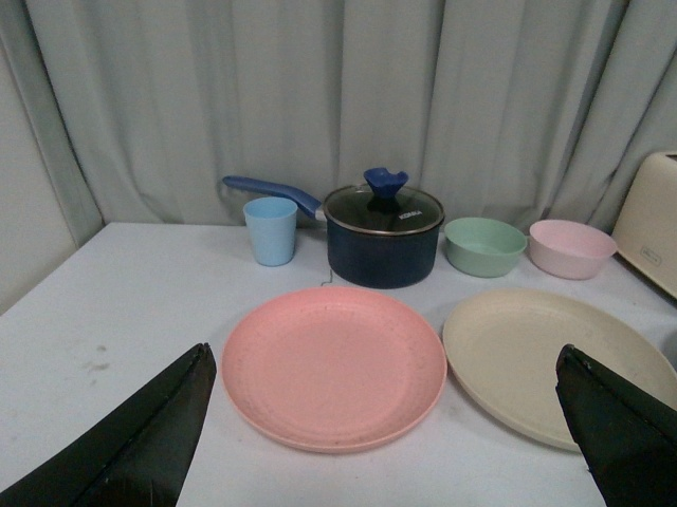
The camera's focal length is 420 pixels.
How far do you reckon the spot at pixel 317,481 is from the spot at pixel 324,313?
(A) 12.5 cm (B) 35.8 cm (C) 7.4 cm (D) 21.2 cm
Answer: (D) 21.2 cm
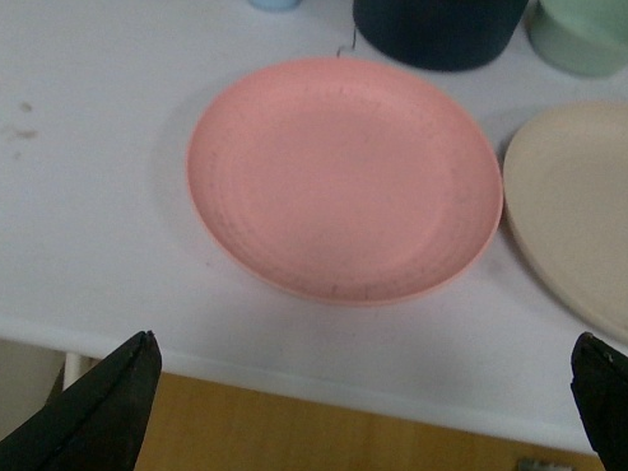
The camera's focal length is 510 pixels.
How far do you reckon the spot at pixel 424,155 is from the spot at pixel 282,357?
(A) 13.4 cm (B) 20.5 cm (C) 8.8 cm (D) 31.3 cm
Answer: (B) 20.5 cm
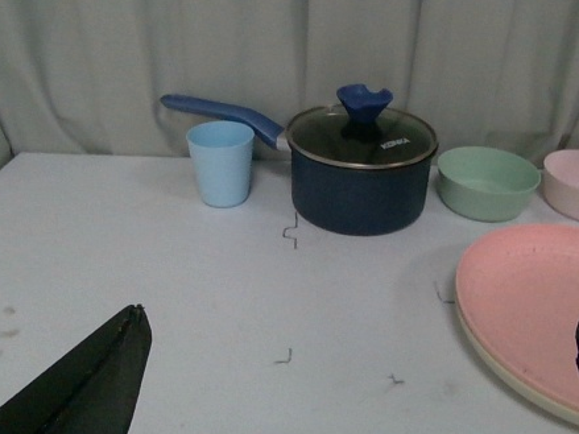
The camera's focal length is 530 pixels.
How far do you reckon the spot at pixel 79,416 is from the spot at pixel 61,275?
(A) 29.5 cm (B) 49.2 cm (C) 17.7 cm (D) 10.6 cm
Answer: (B) 49.2 cm
